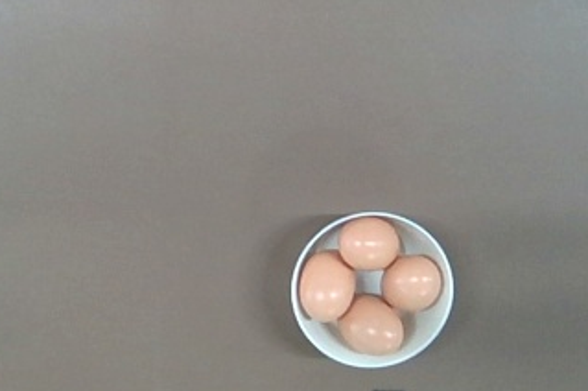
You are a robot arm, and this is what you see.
With x growing to the right, is centre_x minus the bowl at (421,329)'s x greater than zero?
=> No
The orange-brown egg at (413,283) would fall on which page of a book spread, right or left, if the image is printed mirrored?
=> Left
